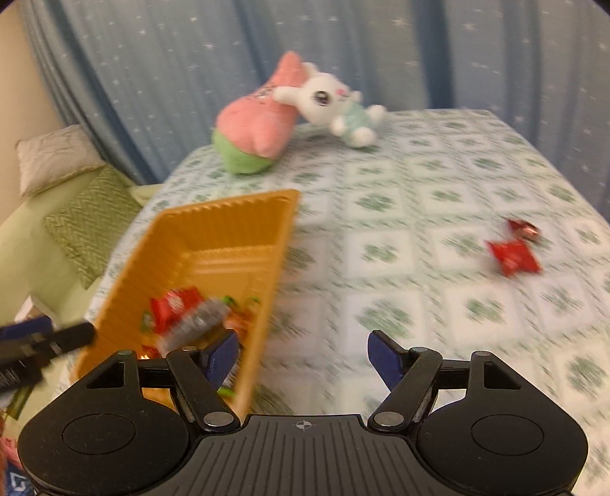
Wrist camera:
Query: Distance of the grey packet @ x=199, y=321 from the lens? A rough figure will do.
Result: roughly 10 inches
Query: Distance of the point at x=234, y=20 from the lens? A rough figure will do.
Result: roughly 25 inches
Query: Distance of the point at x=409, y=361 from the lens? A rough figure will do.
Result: roughly 4 inches
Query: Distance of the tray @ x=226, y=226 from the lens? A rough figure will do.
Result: roughly 14 inches
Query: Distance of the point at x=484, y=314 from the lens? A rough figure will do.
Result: roughly 9 inches
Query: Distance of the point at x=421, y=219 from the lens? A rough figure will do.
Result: roughly 13 inches
